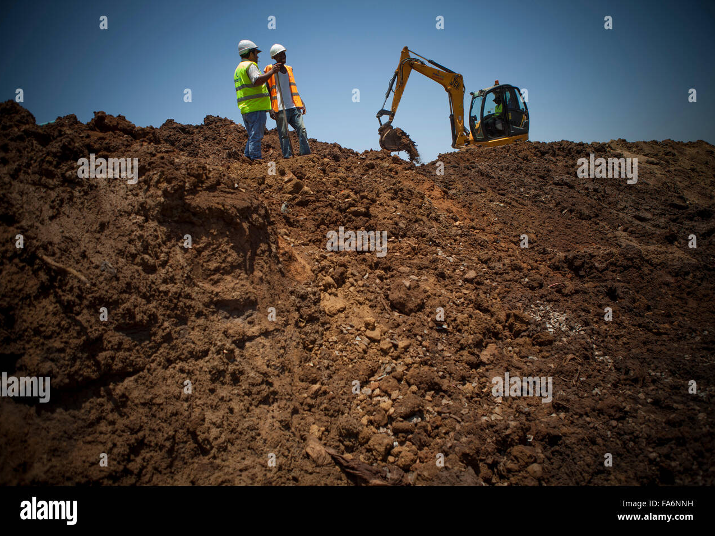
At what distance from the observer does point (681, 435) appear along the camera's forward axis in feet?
10.2

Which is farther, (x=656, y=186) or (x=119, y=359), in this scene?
(x=656, y=186)

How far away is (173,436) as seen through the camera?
2783 mm

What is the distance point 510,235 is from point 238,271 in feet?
16.9

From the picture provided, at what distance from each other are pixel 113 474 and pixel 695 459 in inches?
171

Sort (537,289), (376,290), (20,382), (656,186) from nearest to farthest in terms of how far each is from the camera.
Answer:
(20,382), (376,290), (537,289), (656,186)

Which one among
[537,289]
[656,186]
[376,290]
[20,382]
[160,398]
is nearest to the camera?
[20,382]

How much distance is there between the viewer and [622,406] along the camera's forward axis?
3526mm

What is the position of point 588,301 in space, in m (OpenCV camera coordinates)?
(3.24, 0.47, 5.17)

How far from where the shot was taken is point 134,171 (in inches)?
140

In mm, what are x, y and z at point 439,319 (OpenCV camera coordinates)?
(975, 612, 4357)

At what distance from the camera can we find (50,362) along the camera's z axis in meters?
2.55

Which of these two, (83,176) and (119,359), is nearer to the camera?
(119,359)

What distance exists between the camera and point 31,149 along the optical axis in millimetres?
3200

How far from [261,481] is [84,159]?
10.7ft

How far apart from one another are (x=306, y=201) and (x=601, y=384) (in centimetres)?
429

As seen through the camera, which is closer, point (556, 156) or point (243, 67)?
point (243, 67)

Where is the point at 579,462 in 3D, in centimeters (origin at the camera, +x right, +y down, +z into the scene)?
(191, 167, 318)

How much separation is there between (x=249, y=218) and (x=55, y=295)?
5.73 ft

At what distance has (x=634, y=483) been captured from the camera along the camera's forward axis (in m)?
2.97

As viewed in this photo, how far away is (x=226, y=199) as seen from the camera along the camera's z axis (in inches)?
148

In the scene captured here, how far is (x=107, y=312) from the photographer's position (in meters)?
2.89
